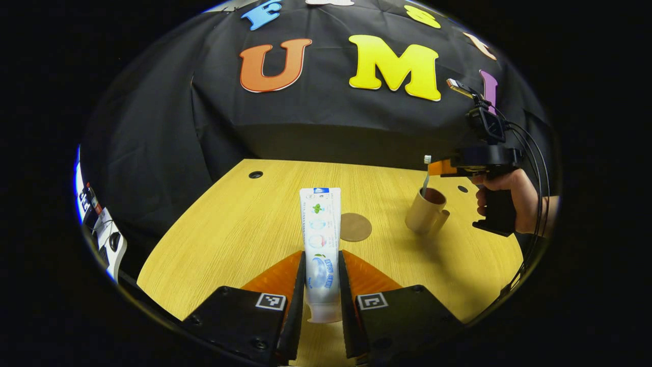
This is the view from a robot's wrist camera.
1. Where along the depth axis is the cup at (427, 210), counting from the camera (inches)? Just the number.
10.9
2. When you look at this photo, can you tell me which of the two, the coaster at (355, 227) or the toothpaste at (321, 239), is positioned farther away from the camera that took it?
coaster
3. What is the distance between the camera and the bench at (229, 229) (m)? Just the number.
0.296
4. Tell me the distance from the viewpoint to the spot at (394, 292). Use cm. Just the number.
6.3
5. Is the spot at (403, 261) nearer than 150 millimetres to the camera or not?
no
